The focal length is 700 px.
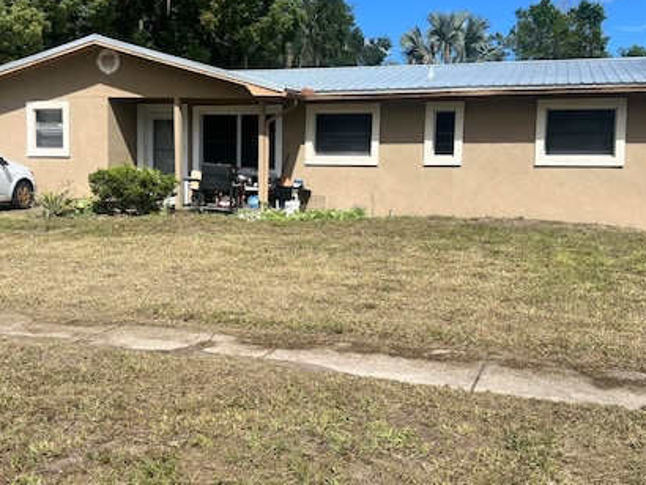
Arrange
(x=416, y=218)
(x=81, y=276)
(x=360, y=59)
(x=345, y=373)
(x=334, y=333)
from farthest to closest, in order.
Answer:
(x=360, y=59), (x=416, y=218), (x=81, y=276), (x=334, y=333), (x=345, y=373)

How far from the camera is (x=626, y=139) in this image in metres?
12.9

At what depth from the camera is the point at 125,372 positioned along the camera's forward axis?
4.50m

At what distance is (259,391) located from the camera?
4.17 m

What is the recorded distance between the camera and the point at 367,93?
13847 mm

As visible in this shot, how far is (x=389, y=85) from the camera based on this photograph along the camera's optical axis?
14190mm

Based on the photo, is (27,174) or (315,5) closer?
(27,174)

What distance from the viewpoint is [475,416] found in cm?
385

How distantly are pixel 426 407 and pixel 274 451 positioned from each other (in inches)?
40.8

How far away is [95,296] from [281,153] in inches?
340

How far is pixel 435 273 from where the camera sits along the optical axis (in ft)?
27.4

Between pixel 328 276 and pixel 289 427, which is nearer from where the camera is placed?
pixel 289 427

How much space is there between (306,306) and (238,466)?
3503 mm

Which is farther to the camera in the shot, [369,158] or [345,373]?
[369,158]

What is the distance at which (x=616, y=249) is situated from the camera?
398 inches

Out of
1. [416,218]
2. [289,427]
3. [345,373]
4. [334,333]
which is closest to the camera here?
[289,427]

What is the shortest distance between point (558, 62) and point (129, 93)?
31.5ft

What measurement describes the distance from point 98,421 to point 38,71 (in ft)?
45.2

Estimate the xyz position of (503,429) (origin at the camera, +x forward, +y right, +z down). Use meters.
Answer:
(3.68, 0.94, 0.98)

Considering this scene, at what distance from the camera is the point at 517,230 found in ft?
38.8

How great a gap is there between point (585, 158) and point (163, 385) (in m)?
11.0

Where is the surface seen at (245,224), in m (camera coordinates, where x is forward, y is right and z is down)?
(12.41, -1.38, -0.32)

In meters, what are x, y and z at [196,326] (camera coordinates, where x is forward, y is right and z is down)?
(5.99, -1.09, 0.72)
